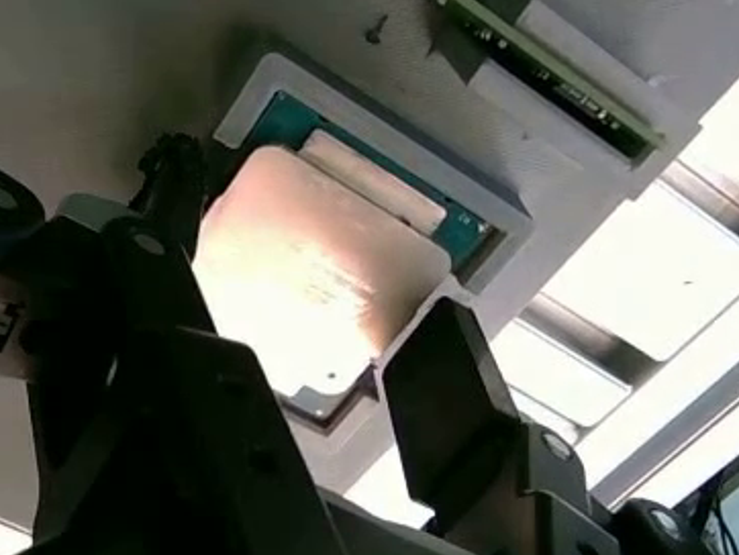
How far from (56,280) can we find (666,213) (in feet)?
0.405

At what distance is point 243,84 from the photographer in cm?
13.2

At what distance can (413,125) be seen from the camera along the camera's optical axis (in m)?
0.150

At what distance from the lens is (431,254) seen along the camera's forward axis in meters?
0.147

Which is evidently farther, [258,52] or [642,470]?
[642,470]

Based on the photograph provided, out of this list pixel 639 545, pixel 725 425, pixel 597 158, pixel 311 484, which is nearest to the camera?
pixel 311 484

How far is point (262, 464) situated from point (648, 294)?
124 millimetres

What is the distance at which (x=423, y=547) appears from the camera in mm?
94

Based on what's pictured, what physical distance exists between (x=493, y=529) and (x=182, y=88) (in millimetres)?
90

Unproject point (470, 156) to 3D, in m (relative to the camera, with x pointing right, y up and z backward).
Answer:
(0.018, 0.022, -0.154)

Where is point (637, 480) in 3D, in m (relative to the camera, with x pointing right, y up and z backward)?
(0.067, -0.051, -0.212)

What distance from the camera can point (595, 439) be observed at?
204 millimetres

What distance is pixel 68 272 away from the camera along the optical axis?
0.349 ft

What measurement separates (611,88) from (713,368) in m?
0.095

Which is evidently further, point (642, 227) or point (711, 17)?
point (642, 227)

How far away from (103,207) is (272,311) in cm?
4.0

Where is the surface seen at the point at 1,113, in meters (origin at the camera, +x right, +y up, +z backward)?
(-0.067, 0.030, -0.140)

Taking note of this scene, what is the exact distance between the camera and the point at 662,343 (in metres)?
0.191

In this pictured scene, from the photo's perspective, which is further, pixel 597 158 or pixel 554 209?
pixel 554 209

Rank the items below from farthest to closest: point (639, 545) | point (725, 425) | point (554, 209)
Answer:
1. point (725, 425)
2. point (554, 209)
3. point (639, 545)

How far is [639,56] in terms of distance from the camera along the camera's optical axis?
0.149 meters

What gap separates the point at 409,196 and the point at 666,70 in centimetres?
5.1

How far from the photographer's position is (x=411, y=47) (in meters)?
0.144
